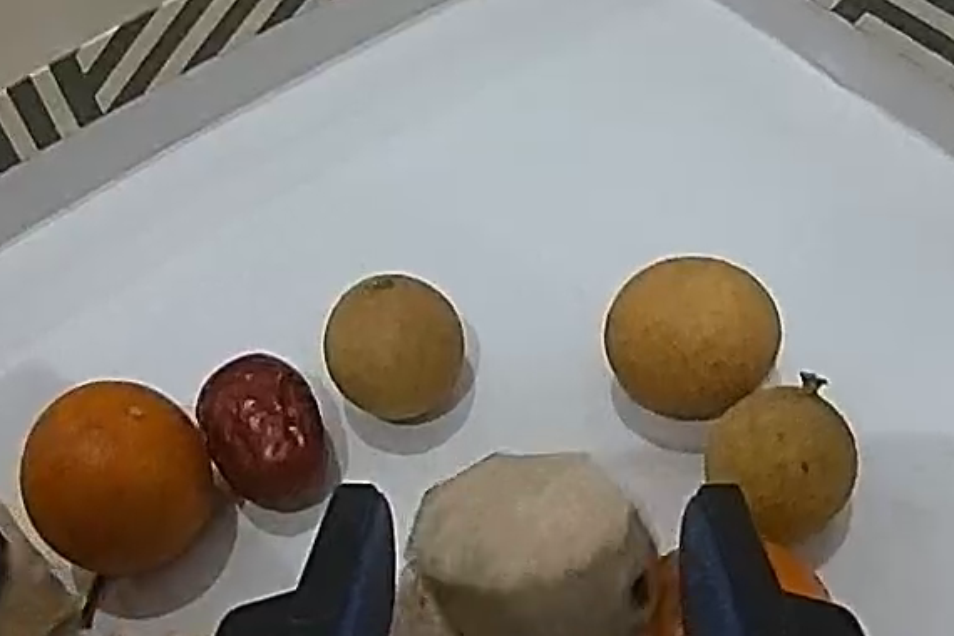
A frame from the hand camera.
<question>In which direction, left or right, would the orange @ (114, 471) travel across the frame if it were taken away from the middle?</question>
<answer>Left.</answer>
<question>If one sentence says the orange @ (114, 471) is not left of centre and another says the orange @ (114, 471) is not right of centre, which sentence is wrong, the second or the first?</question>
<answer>The first.</answer>
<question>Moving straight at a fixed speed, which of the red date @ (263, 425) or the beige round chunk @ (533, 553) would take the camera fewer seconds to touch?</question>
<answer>The beige round chunk.</answer>
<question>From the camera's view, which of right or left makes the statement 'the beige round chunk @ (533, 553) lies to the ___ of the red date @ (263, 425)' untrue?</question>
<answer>Left.</answer>
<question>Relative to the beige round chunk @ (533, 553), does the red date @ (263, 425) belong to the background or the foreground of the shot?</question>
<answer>The background.</answer>
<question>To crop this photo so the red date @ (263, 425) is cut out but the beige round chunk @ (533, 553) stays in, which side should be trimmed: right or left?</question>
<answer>Left.</answer>
